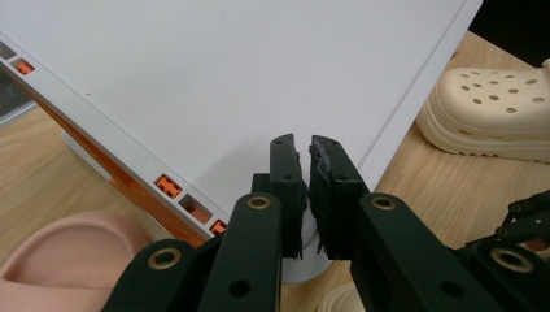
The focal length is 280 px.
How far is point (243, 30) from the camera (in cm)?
14.6
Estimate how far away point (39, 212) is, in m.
0.249
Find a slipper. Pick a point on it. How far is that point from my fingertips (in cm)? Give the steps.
Where the fingertips would meet: at (300, 161), depth ≈ 11.2 cm
Slipper: at (484, 117), depth ≈ 30.0 cm
Forward = object depth - fingertip depth = 30.0 - 11.2 = 18.8 cm
Right of the fingertips ≈ 21.5 cm
Down from the fingertips ≈ -4.3 cm
Distance = sqrt(forward^2 + right^2 + down^2) = sqrt(18.8^2 + 21.5^2 + (-4.3)^2) = 28.9 cm
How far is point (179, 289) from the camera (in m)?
0.053
